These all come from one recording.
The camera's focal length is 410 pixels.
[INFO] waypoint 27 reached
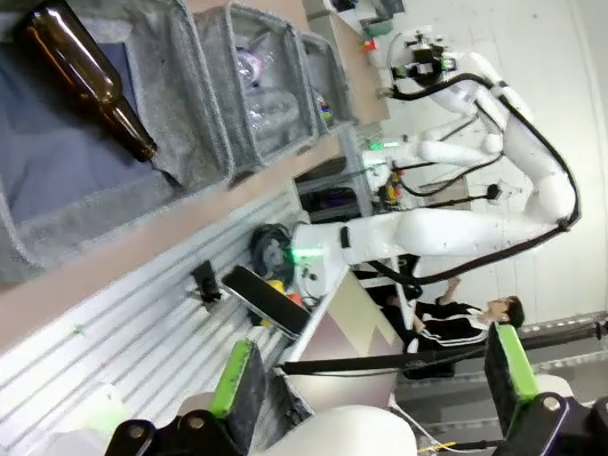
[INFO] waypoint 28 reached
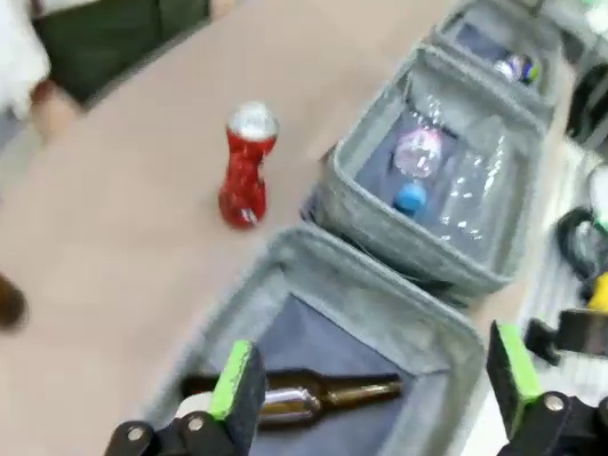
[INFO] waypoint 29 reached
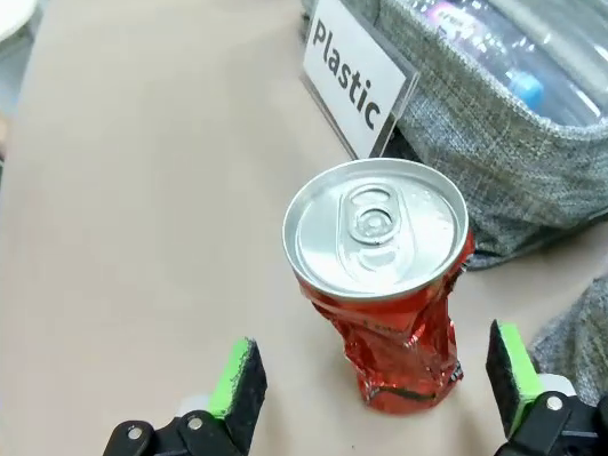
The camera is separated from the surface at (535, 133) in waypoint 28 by 0.50 metres.
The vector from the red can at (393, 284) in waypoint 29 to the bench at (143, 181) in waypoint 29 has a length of 0.23 metres.
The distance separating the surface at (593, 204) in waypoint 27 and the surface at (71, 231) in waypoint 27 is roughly 3.19 metres.
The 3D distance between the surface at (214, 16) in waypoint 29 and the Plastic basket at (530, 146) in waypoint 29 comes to 0.33 metres.
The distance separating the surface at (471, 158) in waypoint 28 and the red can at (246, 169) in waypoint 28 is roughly 0.29 metres.
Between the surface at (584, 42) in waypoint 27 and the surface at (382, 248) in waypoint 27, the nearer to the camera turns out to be the surface at (382, 248) in waypoint 27.
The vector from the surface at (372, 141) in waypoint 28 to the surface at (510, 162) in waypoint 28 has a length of 0.19 metres.
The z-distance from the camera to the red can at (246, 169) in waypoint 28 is 0.38 metres.
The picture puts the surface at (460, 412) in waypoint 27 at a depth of 3.12 metres.
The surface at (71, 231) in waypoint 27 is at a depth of 0.31 metres.
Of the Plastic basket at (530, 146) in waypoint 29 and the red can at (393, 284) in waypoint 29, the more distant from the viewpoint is the Plastic basket.
